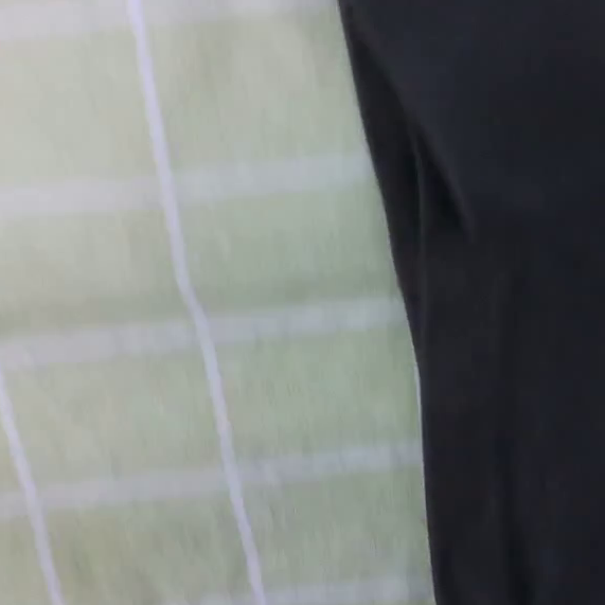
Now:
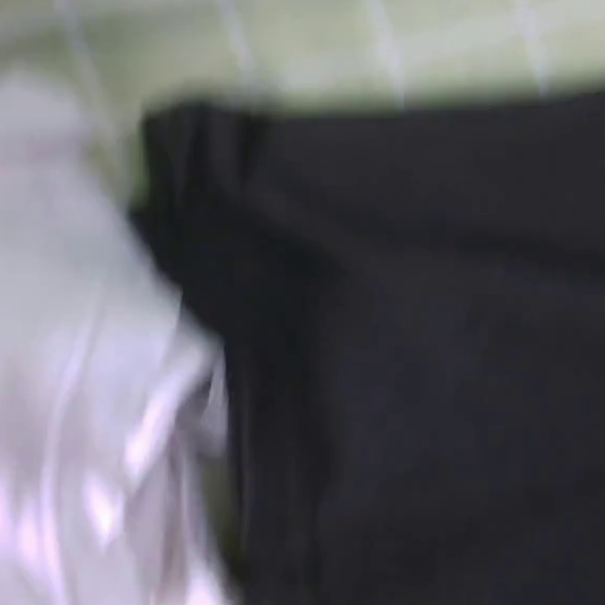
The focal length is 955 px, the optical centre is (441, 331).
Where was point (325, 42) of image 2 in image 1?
out of view
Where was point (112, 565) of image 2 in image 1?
out of view
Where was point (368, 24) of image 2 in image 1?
out of view
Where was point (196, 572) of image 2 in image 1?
out of view
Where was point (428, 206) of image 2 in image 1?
out of view
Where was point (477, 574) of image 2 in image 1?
out of view
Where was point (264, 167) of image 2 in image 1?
out of view
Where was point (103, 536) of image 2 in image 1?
out of view
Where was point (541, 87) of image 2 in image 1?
out of view
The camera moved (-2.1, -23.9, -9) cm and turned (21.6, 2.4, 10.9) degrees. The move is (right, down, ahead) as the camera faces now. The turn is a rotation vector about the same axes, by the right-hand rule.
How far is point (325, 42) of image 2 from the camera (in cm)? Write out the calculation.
In image 1: out of view, so can't triangulate
Depth ≈ 29.9 cm
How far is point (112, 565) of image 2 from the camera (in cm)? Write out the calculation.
In image 1: out of view, so can't triangulate
Depth ≈ 23.7 cm
